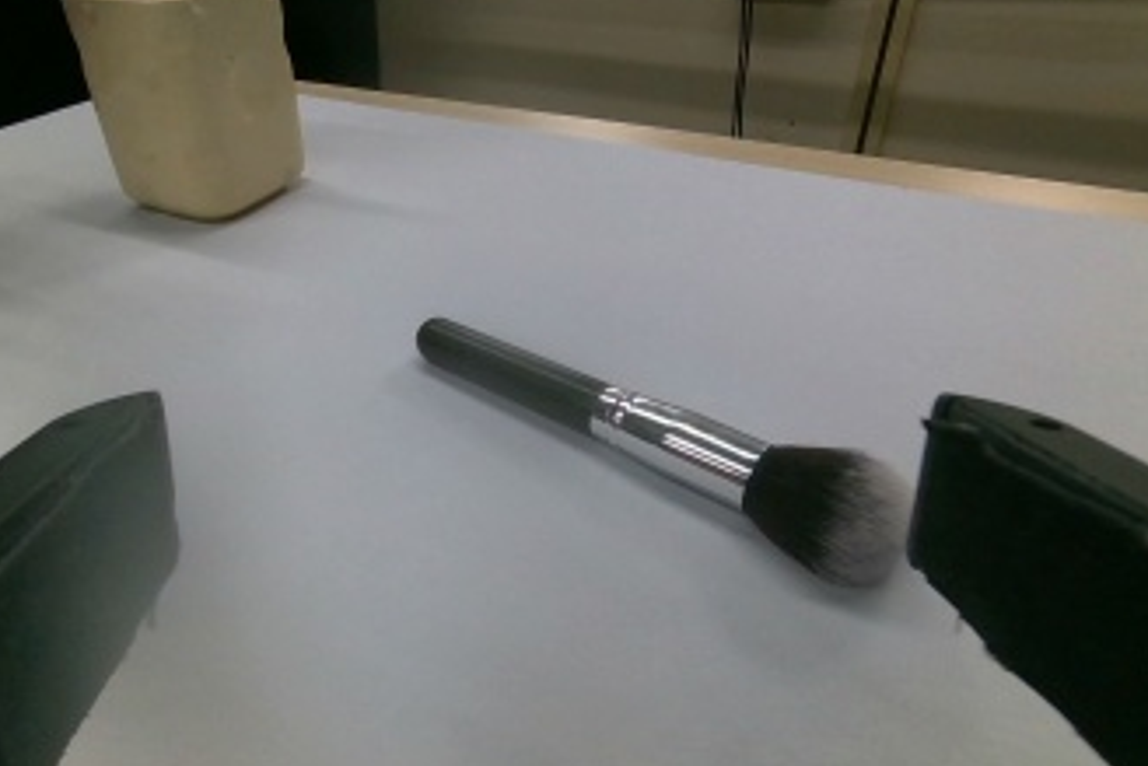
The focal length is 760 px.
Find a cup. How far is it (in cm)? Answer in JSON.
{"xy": [176, 29], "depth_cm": 33.6}
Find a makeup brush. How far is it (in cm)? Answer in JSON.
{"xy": [820, 498], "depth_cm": 18.3}
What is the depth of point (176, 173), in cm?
37.6
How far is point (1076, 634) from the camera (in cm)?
6.9
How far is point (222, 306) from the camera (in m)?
0.32
